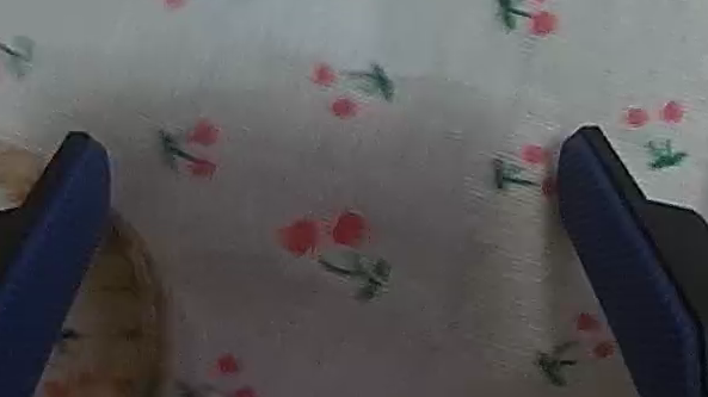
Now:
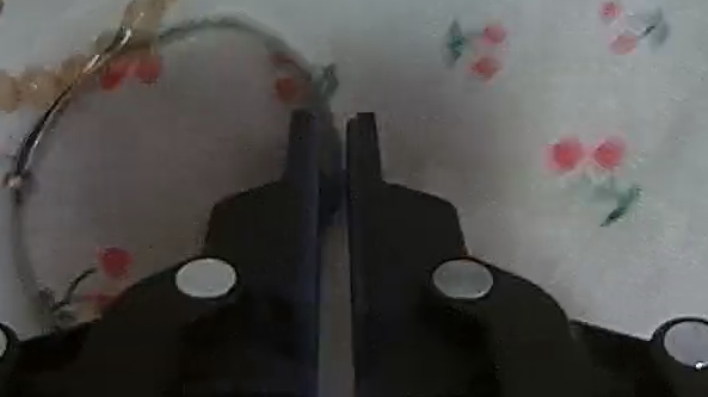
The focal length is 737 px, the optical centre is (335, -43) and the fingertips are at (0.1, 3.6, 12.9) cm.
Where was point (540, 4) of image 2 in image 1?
[247, 88]
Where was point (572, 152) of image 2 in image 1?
[307, 236]
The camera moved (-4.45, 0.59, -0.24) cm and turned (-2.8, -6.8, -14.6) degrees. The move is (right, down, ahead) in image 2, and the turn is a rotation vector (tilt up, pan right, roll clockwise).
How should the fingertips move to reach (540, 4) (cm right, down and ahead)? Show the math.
In image 1: (247, 88)
Lens distortion: small
Corrected for the turn = (247, 88) rotated by (2.8, 6.8, 14.6) degrees = (309, 36)
Shift in x = 309 - 540 = -231 px
Pixels from centre = 309 - 335 = -26 px
Depth = (focal length × move right - pixels from centre × move ahead) / shift = (737 × (-4.45) - (-26) × (-0.24)) / (-231) = (-3279.65 - 6.24) / (-231) = -3285.89 / (-231) = 14.2 cm
Right of the camera ≈ 4.1 cm
Down from the camera ≈ 0.9 cm
Offset = (right, down, depth) - fingertips = (4.1, 0.9, 14.2) - (0.1, 3.6, 12.9) = (4.0, -2.7, 1.3) cm
Would closing now pinch that exact spot? no
